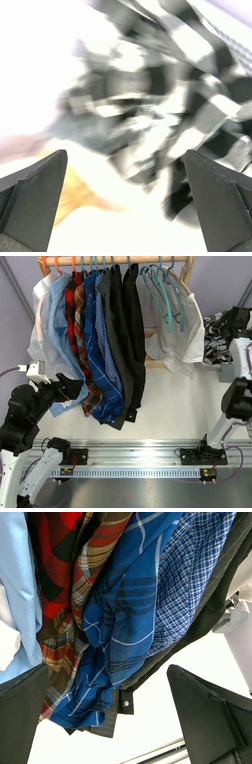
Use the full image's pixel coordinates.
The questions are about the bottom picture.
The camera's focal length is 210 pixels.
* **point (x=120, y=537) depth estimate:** 20.6 cm
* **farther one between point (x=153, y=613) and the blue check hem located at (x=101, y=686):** the blue check hem located at (x=101, y=686)
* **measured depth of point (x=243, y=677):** 79.8 cm
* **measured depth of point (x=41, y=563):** 23.7 cm
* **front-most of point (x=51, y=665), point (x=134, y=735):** point (x=51, y=665)
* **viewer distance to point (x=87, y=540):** 20.7 cm
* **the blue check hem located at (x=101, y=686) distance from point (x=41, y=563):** 28.1 cm
